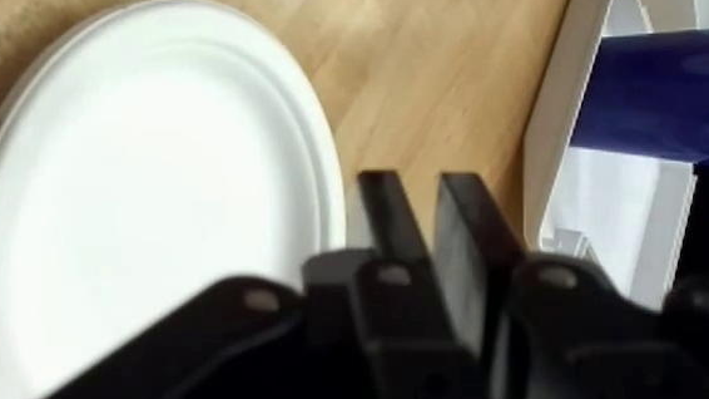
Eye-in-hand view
Q1. Work out how far pixel (115, 310) is from the camera's viewpoint.
A1. 26.1cm

Q2. Taking pixel (227, 203) as the reference, how far behind it is pixel (507, 114) in depth?
A2. 19.5cm

Q3. Which would the camera see as farther away: pixel (197, 305) or pixel (69, 99)?
A3. pixel (69, 99)

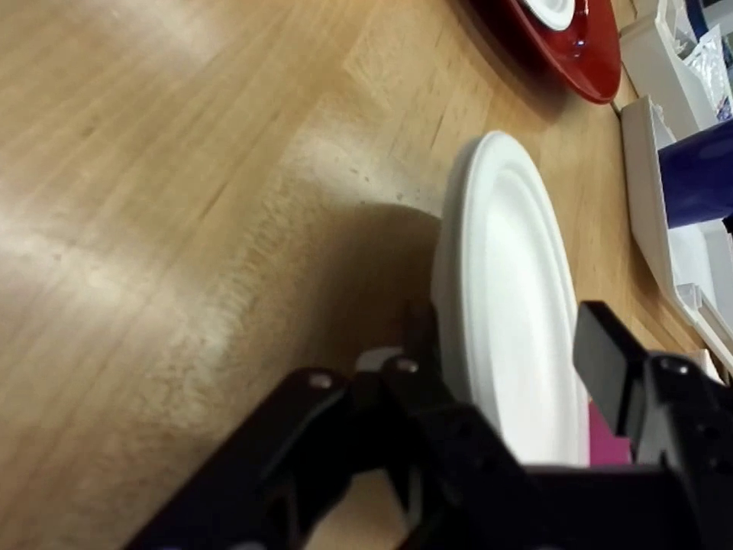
Q4. Work out how far pixel (370, 88) is from the camera's viewpoint.
A4. 21.5cm

Q5. Taking the wooden table located at (110, 230) as the reference, how far behind it is pixel (242, 172) in depth?
A5. 3.1cm

Q6. Which would the camera see as farther away: pixel (9, 380) or pixel (185, 147)?
A6. pixel (185, 147)

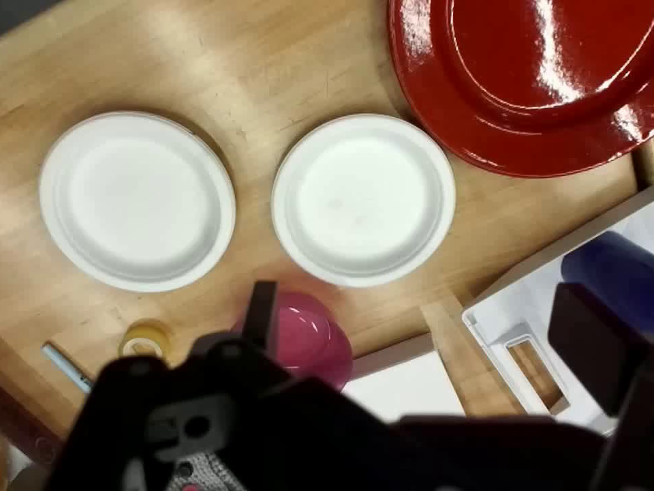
Q7. Work out how far pixel (306, 326) is from the camera's viewpoint.
A7. 42.9cm

Q8. Taking pixel (323, 197) as the reference, how far behind it is pixel (390, 341) in depth?
A8. 7.2cm

Q9. Which would the camera see as farther away: pixel (637, 307) or the pink bowl located at (313, 334)?
A9. the pink bowl located at (313, 334)

